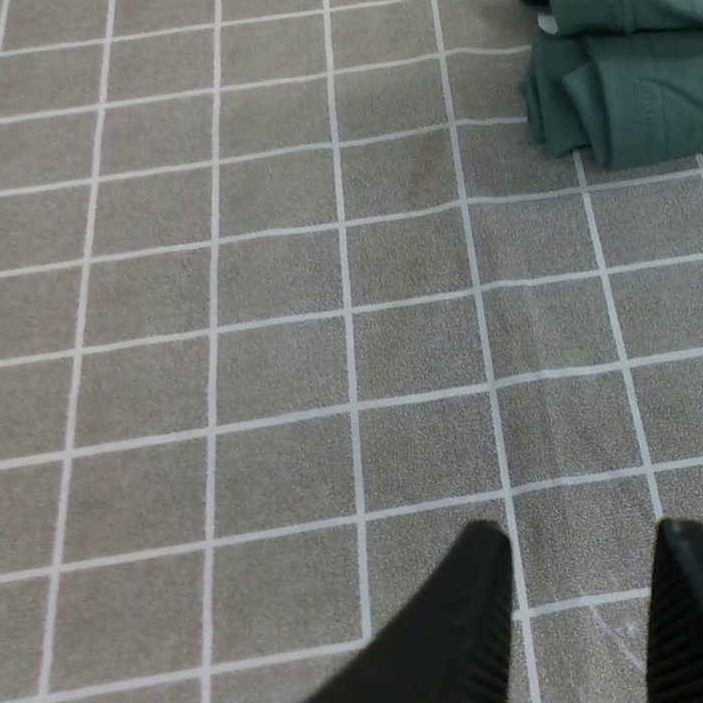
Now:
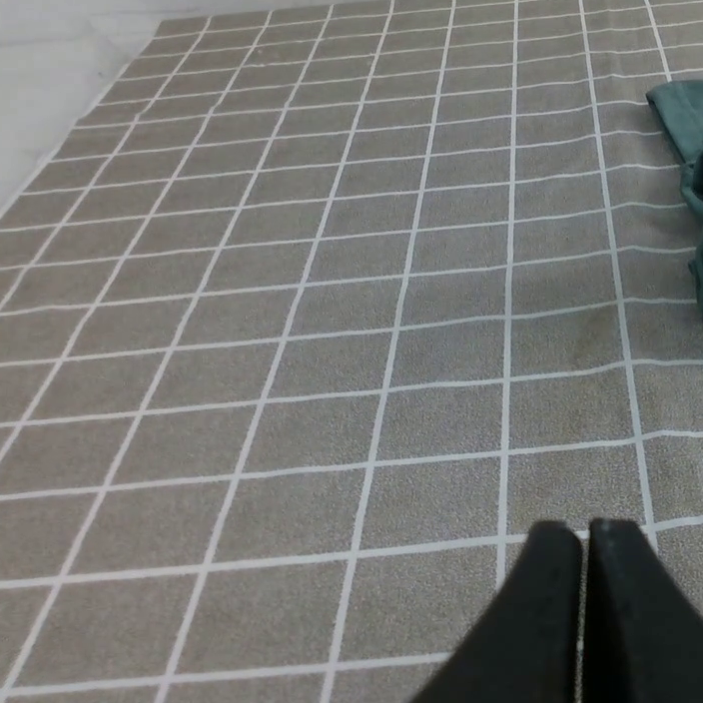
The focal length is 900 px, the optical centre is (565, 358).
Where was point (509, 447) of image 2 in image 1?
[352, 305]
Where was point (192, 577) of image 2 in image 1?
[57, 465]
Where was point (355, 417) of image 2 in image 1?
[189, 276]
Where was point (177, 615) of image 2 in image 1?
[50, 505]
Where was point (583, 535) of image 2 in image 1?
[427, 413]
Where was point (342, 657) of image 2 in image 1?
[217, 534]
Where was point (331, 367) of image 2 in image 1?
[153, 215]
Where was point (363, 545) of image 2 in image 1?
[220, 421]
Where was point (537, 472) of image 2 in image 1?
[382, 332]
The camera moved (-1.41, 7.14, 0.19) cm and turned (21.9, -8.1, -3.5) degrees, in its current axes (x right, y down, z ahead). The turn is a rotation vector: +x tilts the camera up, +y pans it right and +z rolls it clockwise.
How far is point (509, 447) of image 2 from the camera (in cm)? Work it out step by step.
Same point in image 1: (352, 305)
Lens distortion: small
Without the rotation = (352, 305) rotated by (-21.9, 8.1, 3.5) degrees = (470, 647)
Disparity in y = 647 - 447 = 200 px
Pixels from centre = 647 - 358 = 289 px
Depth = (focal length * move down - pixels from centre * move ahead) / disparity = (900 * 7.14 - 289 * 0.19) / 200 = (6426 - 54.91) / 200 = 6371.09 / 200 = 31.9 cm
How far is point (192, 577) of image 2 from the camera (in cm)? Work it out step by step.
Same point in image 1: (57, 465)
Lens distortion: small
Without the rotation = (57, 465) rotated by (-21.9, 8.1, 3.5) degrees = (150, 797)
Disparity in y = 797 - 577 = 220 px
Pixels from centre = 797 - 358 = 439 px
Depth = (focal length * move down - pixels from centre * move ahead) / disparity = (900 * 7.14 - 439 * 0.19) / 220 = (6426 - 83.41) / 220 = 6342.59 / 220 = 28.8 cm
